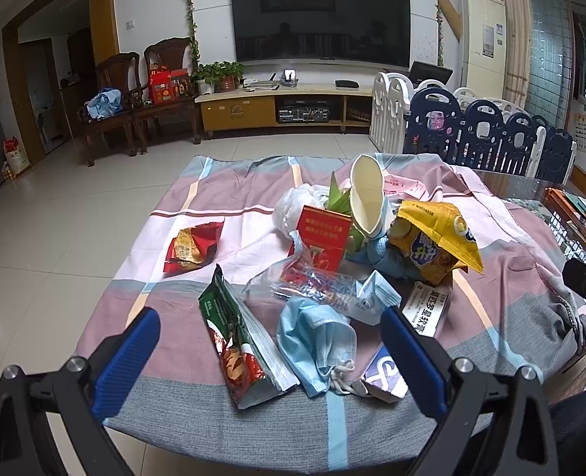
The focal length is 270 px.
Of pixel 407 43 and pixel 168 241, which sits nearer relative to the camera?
pixel 168 241

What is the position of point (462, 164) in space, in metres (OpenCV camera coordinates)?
(1.112, -0.464, 1.439)

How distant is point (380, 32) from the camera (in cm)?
188.4

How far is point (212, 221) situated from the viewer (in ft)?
1.33

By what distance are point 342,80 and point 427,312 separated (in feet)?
8.09

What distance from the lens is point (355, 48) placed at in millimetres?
2007

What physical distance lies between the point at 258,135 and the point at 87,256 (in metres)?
1.65

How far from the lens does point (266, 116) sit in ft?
6.66

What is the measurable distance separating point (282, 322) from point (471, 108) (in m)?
1.67

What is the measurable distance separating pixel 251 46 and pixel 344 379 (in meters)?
2.61

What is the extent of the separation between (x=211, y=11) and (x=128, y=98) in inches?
44.24

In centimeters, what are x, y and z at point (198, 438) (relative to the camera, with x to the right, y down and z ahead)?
(-7.3, 16.6, 16.4)

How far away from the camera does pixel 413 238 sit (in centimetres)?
24.1

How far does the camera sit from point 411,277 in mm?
293

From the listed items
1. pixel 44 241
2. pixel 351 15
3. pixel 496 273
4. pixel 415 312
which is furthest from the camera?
pixel 351 15

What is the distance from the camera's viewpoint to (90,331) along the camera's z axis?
9.04 inches

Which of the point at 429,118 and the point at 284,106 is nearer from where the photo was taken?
the point at 429,118

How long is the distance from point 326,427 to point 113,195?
1.90 metres

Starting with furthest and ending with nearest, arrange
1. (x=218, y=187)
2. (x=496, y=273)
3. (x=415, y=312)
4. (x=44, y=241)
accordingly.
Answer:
(x=44, y=241) → (x=218, y=187) → (x=496, y=273) → (x=415, y=312)

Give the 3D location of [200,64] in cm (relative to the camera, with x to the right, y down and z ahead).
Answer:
(-84.5, -165.5, 204.5)

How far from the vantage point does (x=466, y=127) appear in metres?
1.27

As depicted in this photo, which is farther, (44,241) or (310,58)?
(310,58)

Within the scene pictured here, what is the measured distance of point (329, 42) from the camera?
1.98m
